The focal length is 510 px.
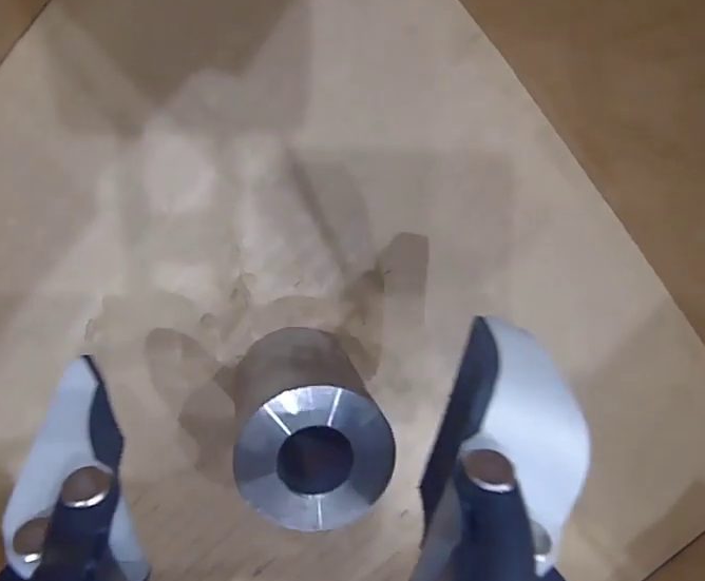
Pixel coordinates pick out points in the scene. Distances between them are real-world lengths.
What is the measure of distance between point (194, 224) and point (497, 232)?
0.09 meters

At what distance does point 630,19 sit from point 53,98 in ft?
0.48

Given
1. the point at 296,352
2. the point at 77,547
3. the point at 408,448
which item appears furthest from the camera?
the point at 408,448

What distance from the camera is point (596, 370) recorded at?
183 millimetres

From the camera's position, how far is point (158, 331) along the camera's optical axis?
0.16 meters

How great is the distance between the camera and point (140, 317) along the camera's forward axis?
15.6 cm

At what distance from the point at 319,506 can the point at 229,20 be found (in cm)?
13.3

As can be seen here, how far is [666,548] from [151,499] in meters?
0.20

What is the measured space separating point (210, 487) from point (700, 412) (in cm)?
18.0

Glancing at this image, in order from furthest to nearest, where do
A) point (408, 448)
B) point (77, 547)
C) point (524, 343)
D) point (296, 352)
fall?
point (408, 448), point (296, 352), point (524, 343), point (77, 547)

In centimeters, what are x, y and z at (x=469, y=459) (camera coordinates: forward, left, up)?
(8.4, -1.9, -2.8)

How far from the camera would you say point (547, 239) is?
0.17 meters

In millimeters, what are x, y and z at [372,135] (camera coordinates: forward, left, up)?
(155, -5, 45)

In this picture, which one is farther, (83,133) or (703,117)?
(83,133)

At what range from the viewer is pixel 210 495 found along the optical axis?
0.17 metres

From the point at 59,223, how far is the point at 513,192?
0.14 meters

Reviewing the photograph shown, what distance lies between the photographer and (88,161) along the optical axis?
0.15 metres

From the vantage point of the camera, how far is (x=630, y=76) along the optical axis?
11.7 centimetres

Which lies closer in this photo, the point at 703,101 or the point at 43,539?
the point at 43,539

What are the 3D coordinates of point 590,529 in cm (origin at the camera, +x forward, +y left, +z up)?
(19.8, -9.1, -9.3)

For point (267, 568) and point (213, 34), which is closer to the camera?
point (213, 34)

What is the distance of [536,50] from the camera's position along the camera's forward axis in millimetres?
138

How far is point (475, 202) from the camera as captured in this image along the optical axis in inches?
6.40
